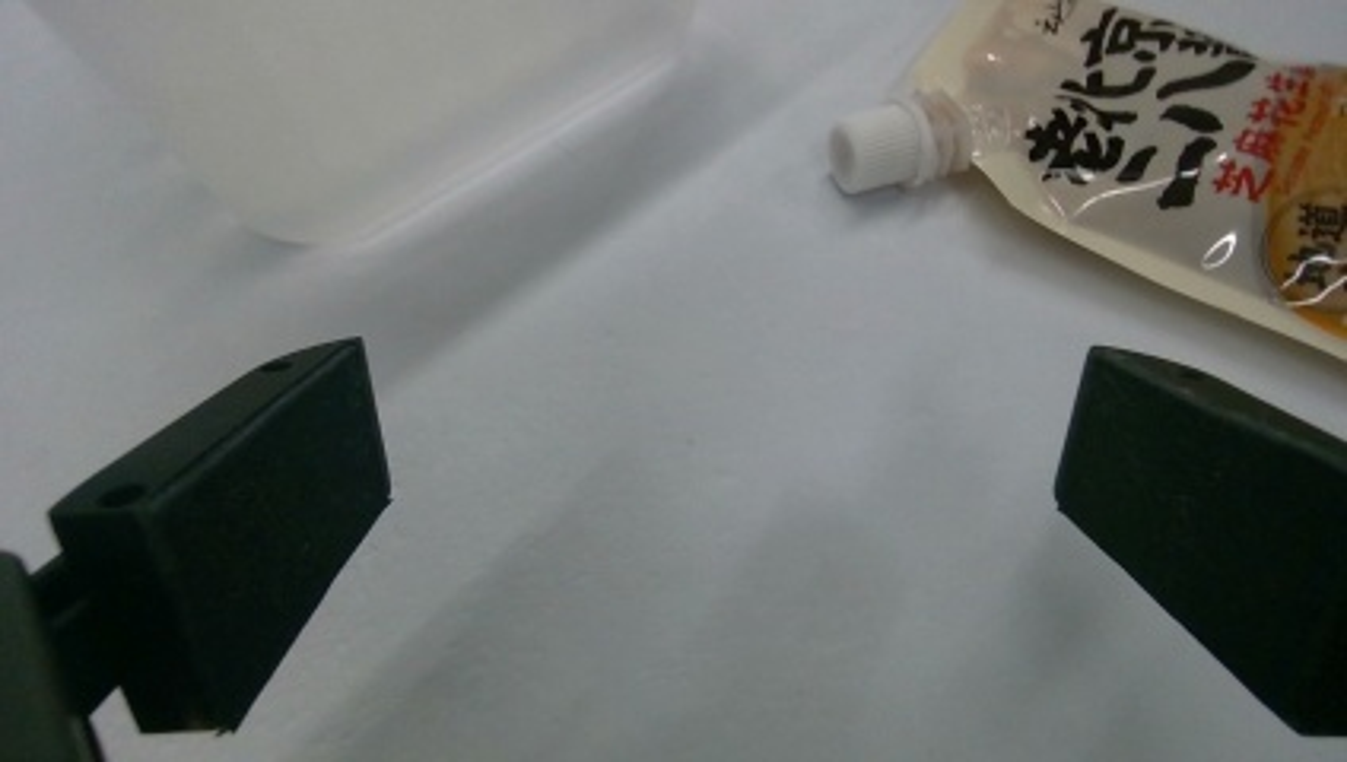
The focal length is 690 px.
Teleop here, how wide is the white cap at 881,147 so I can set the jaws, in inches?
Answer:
It measures about 0.8in.
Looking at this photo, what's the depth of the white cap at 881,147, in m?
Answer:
Its depth is about 0.150m.
